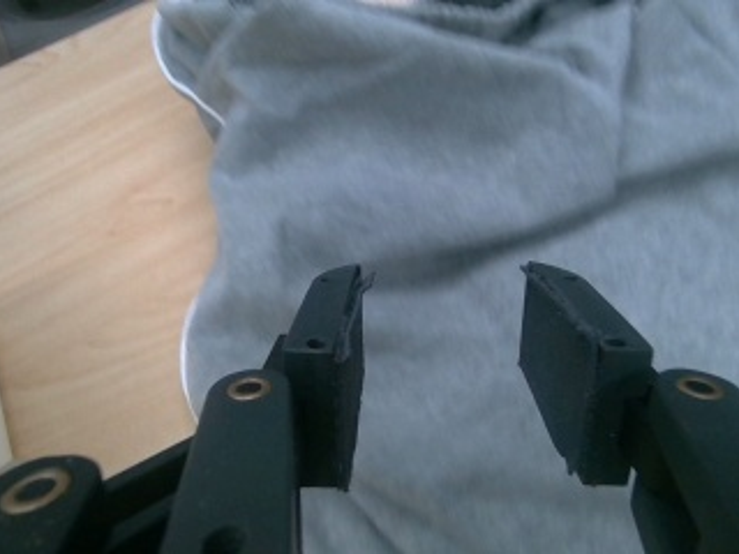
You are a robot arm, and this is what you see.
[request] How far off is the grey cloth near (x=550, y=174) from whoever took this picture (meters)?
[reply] The grey cloth near (x=550, y=174) sits about 0.183 meters away.
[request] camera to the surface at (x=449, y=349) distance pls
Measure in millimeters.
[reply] Roughly 178 millimeters.
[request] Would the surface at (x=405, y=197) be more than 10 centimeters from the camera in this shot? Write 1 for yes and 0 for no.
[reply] 1
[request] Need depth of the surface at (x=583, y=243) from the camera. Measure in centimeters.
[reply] The surface at (x=583, y=243) sits about 19.1 centimeters away.
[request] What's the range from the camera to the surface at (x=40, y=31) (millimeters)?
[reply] That's 1546 millimeters.
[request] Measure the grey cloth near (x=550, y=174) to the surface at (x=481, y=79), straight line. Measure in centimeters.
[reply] I get 4.4 centimeters.
